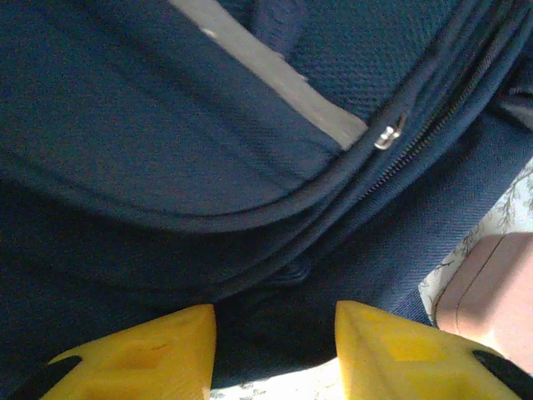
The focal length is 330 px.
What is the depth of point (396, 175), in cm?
11.1
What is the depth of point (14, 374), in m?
0.080
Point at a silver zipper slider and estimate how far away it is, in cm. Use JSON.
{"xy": [391, 133], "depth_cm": 9.4}
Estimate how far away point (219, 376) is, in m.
0.098
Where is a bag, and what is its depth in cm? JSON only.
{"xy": [189, 162], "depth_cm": 8.1}
